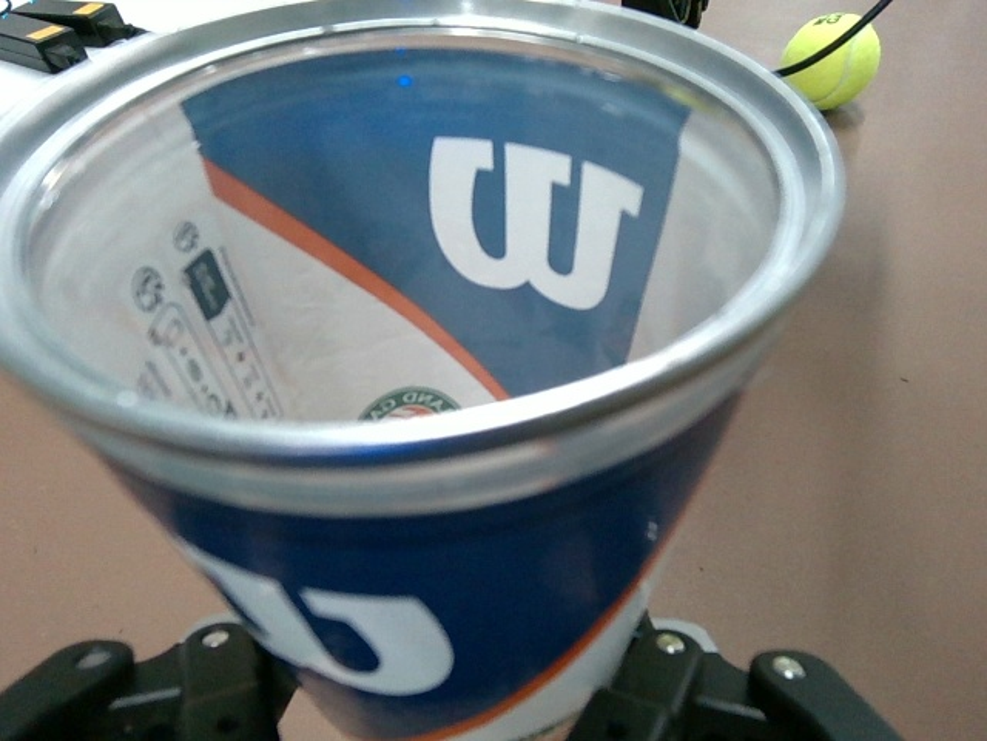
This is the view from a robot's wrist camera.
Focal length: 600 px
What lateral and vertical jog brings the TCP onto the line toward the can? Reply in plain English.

0.014 metres to the left and 0.085 metres up to line up with the can.

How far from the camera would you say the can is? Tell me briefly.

0.160 metres or so.

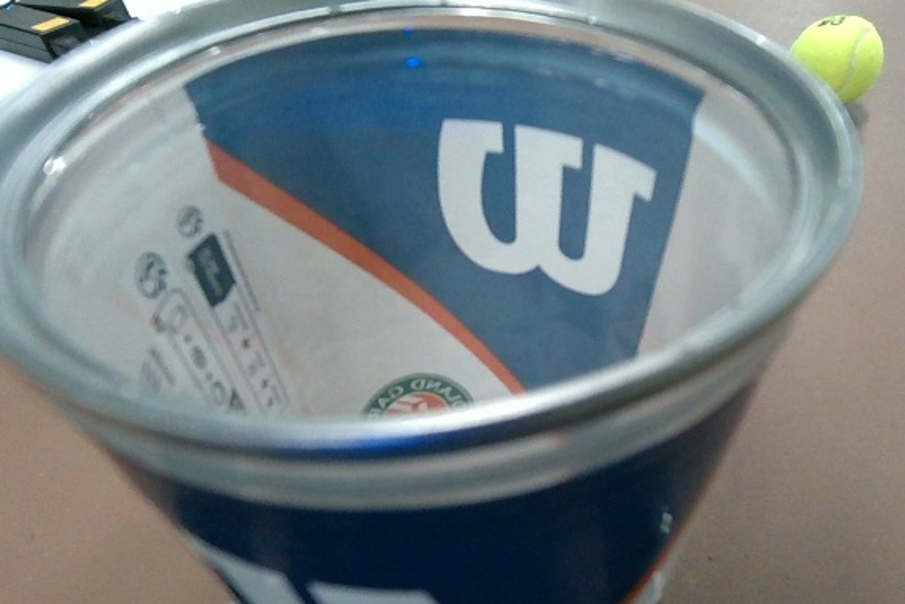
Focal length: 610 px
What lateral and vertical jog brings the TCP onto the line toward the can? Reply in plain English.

0.015 metres to the left and 0.085 metres up to line up with the can.

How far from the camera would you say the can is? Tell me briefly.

0.168 metres or so.

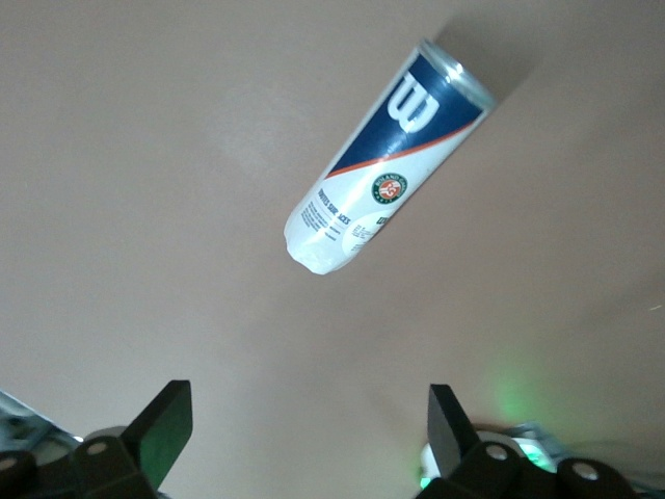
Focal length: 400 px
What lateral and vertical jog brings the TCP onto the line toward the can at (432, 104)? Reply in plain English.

0.079 metres to the right and 0.157 metres up to line up with the can.

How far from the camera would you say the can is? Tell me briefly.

0.284 metres or so.

